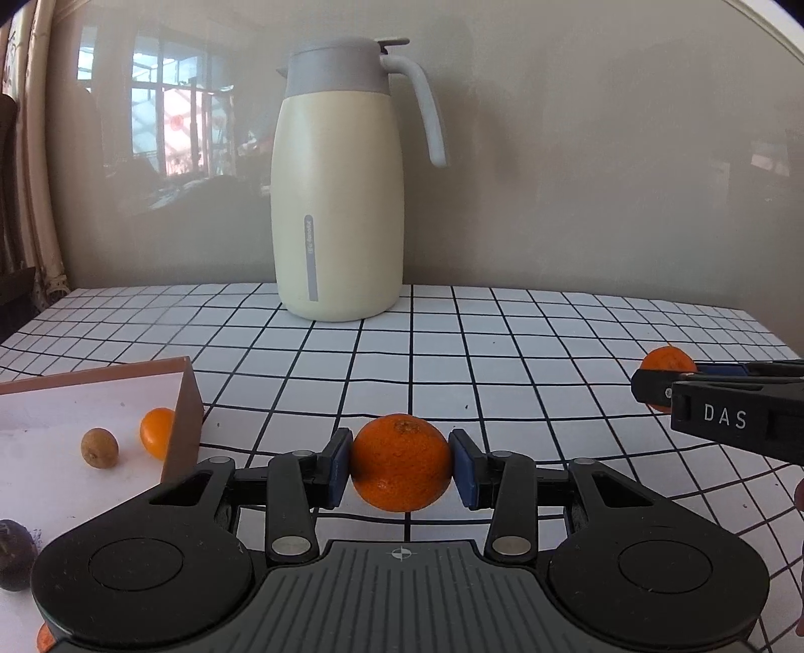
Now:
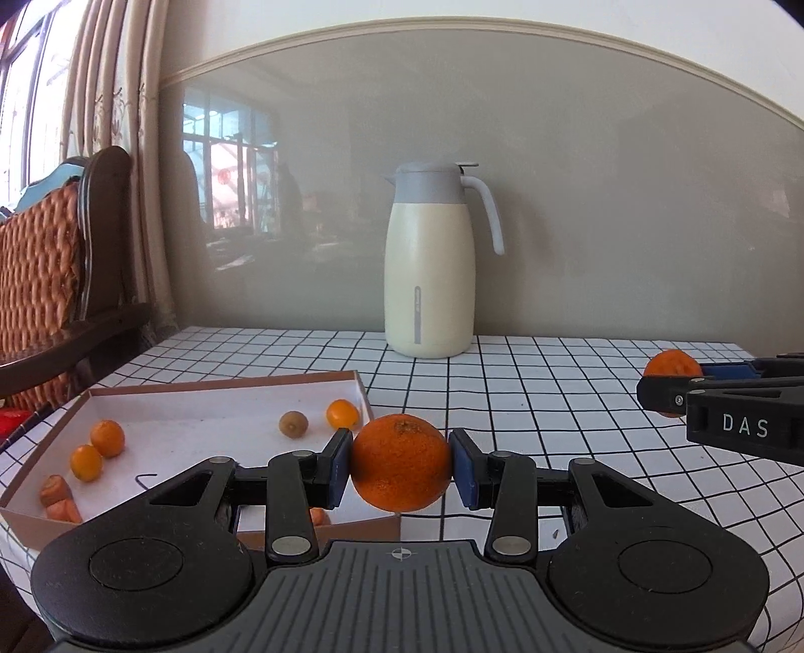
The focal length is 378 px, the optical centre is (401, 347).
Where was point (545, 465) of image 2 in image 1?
hidden
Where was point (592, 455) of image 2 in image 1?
hidden
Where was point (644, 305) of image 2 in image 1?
[641, 253]
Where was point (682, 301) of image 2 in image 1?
[687, 252]
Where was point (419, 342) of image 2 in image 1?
[315, 298]
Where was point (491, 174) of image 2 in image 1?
[435, 67]
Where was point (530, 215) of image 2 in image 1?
[490, 122]
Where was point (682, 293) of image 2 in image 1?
[687, 241]
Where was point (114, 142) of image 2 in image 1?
[4, 90]
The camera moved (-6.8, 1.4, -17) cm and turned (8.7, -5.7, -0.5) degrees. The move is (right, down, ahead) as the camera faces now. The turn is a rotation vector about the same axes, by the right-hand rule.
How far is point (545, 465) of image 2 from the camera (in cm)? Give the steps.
Same point in image 1: hidden, so can't triangulate
Depth ≈ 30.8 cm
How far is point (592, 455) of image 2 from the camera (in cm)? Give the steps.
Same point in image 1: hidden, so can't triangulate
Depth ≈ 31.4 cm
